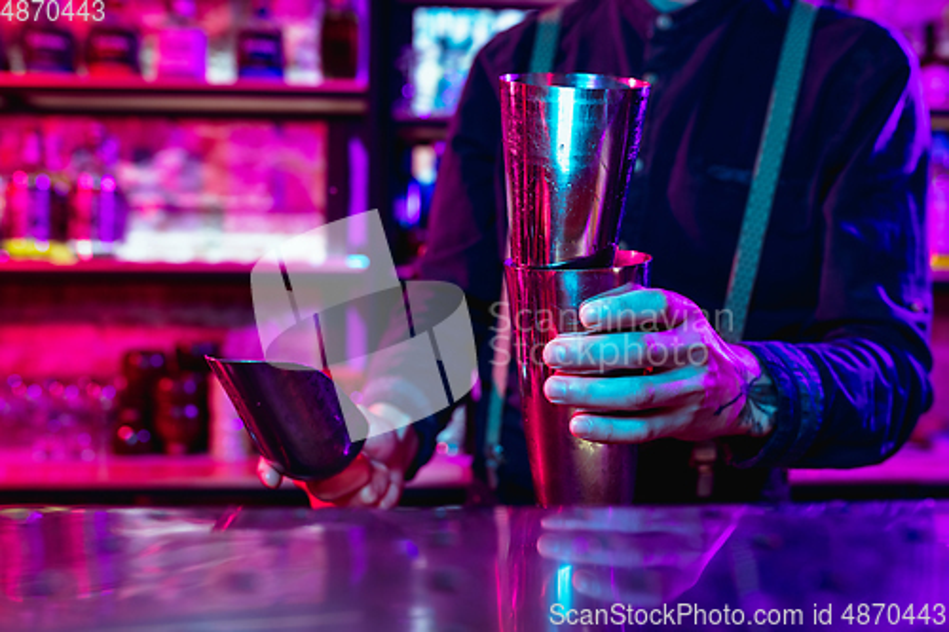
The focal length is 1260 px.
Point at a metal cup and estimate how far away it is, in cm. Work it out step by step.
Pixel: (549, 420)
Edge pixels: (558, 270), (574, 503)
Apparent size = sqrt((574 - 558)^2 + (503 - 270)^2) = 234 px
Actual size ≈ 14.7 cm
Distance from the camera = focal length * actual size / apparent size = 1260 * 14.7 / 234 = 79.2 cm
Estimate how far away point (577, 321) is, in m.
0.77
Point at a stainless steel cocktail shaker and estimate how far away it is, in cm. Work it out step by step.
Pixel: (566, 253)
Edge pixels: (566, 74), (566, 503)
Apparent size = 503 - 74 = 429 px
Actual size ≈ 26.3 cm
Distance from the camera = focal length * actual size / apparent size = 1260 * 26.3 / 429 = 77.2 cm
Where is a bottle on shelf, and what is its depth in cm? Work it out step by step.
Pixel: (97, 202)
Edge pixels: (92, 257), (103, 130)
Apparent size = sqrt((103 - 92)^2 + (257 - 130)^2) = 127 px
Actual size ≈ 25.3 cm
Distance from the camera = focal length * actual size / apparent size = 1260 * 25.3 / 127 = 251.0 cm
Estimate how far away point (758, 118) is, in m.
1.34
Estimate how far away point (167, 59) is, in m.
2.49
